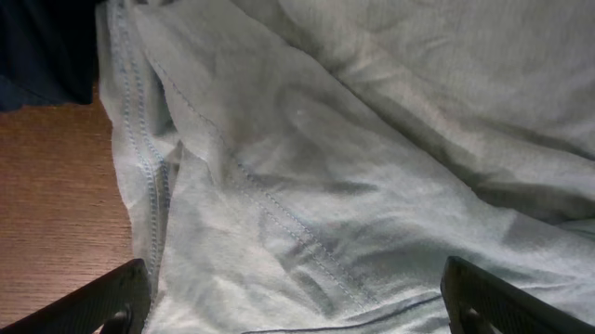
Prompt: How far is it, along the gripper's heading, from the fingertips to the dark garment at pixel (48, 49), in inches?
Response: 1.4 in forward.

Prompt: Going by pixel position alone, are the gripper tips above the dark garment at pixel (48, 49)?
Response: No.

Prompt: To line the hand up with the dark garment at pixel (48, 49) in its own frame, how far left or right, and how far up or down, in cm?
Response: The gripper should go 8.3 cm to the left and 6.4 cm up.

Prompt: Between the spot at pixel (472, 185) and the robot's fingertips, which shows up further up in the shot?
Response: The spot at pixel (472, 185) is further up in the shot.

